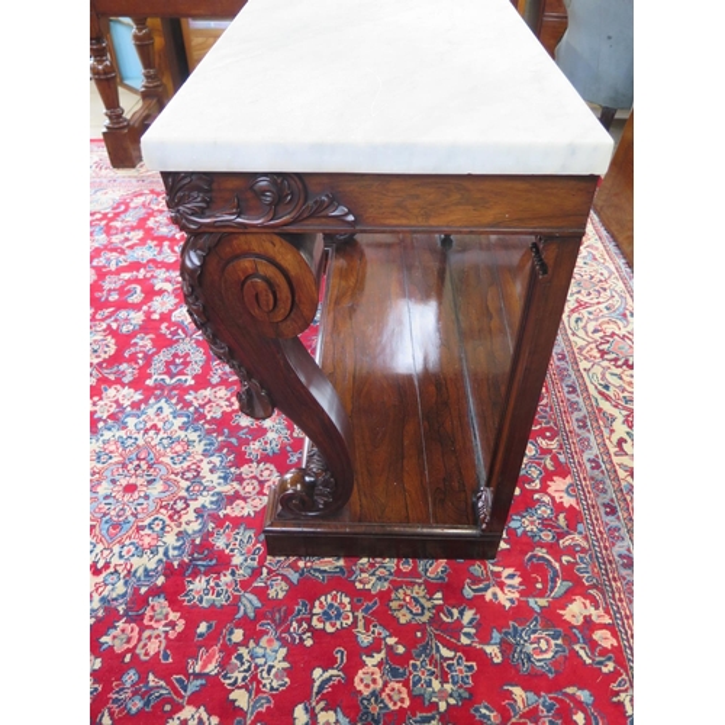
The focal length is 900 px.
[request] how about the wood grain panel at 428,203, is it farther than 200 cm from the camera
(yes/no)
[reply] No.
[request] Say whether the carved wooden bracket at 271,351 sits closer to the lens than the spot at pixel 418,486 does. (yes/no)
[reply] Yes.
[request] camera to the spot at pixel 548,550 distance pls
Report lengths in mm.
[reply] 1201 mm from the camera.
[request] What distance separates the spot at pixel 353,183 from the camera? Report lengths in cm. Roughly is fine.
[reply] 85 cm from the camera.
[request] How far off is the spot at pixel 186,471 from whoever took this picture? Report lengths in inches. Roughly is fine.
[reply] Around 51 in.
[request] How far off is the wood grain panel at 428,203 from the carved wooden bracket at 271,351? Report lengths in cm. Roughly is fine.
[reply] I get 25 cm.
